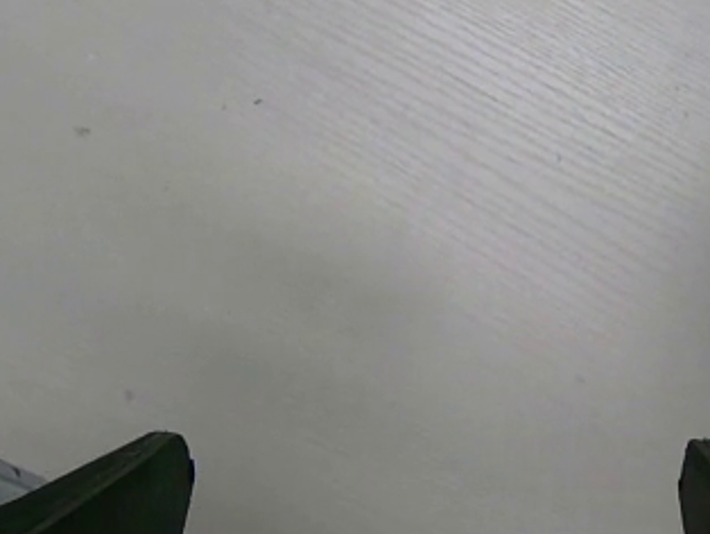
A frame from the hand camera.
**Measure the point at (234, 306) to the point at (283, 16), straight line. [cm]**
Approximately 11.6 centimeters

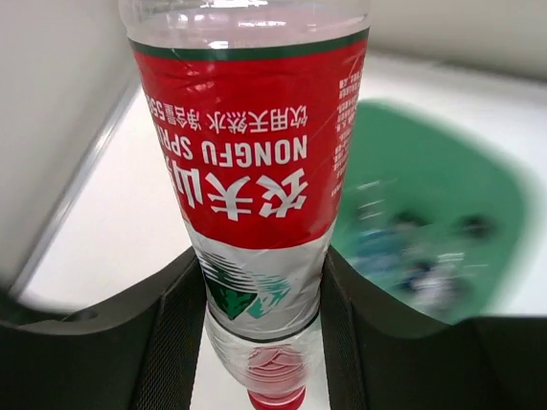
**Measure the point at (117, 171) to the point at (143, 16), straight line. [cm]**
Approximately 71.5 centimeters

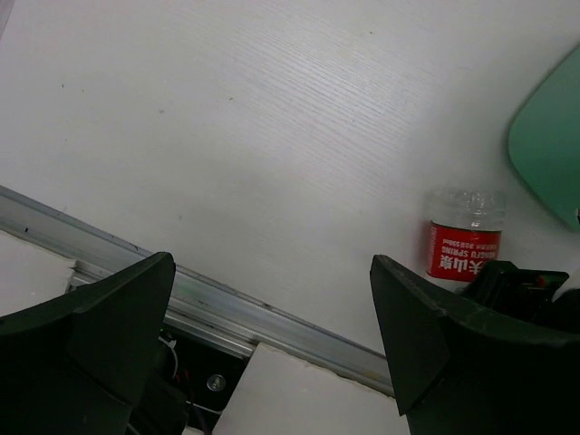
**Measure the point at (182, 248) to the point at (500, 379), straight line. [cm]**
Approximately 33.9 centimeters

